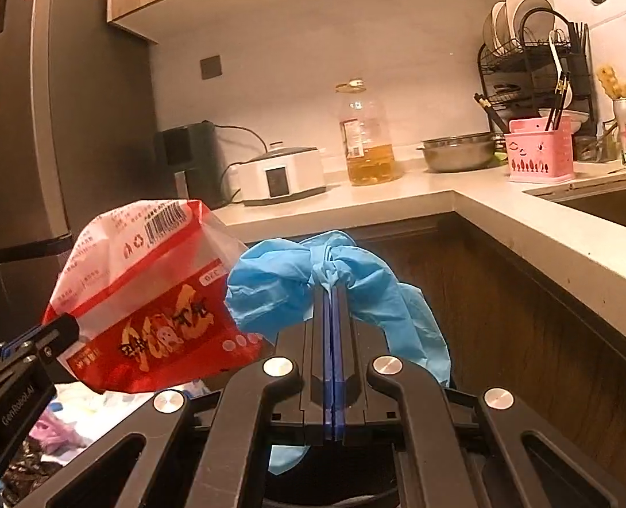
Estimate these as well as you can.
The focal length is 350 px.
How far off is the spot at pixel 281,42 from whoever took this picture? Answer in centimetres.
I'd say 116.0cm.

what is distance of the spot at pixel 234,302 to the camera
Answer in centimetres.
It's about 13.8cm away.

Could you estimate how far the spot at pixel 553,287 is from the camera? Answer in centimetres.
Roughly 36.3cm.

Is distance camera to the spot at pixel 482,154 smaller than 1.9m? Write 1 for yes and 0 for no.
1

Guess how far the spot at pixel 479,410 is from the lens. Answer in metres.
It's about 0.066m away.

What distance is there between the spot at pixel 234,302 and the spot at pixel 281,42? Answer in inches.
Roughly 51.5in.

